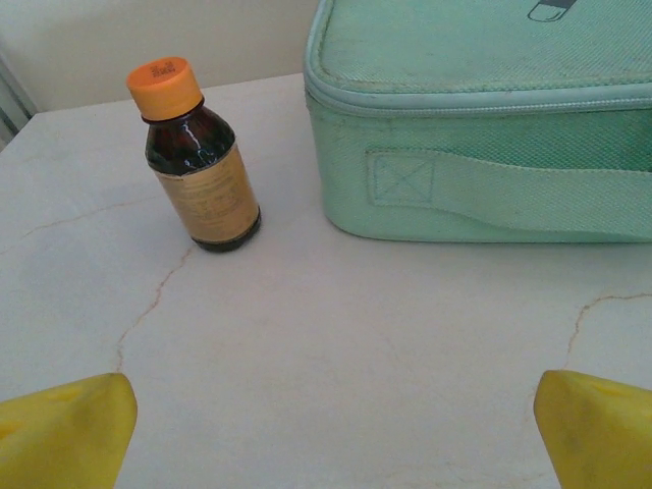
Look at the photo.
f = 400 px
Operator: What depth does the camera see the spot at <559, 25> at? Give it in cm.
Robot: 18.7 cm.
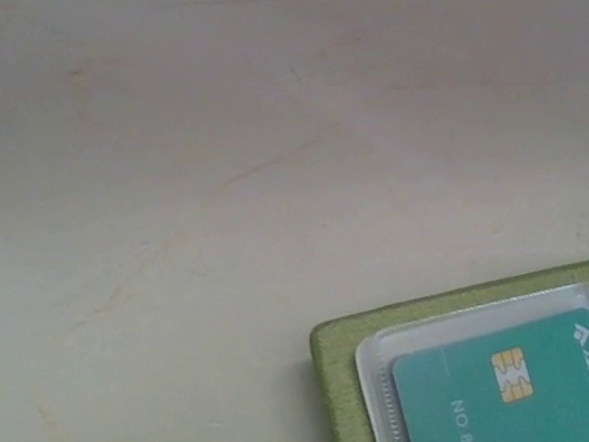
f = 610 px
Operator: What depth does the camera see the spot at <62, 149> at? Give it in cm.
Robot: 14.8 cm.
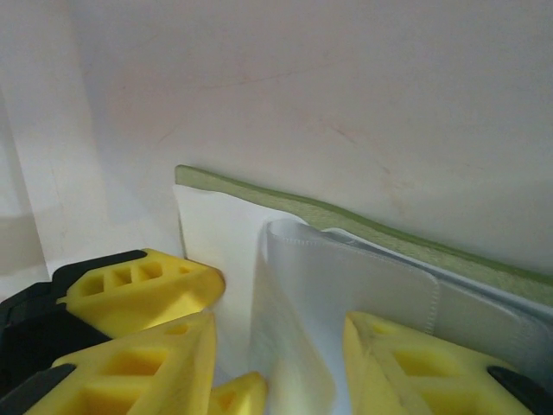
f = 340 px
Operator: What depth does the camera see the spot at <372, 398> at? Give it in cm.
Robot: 6.8 cm.
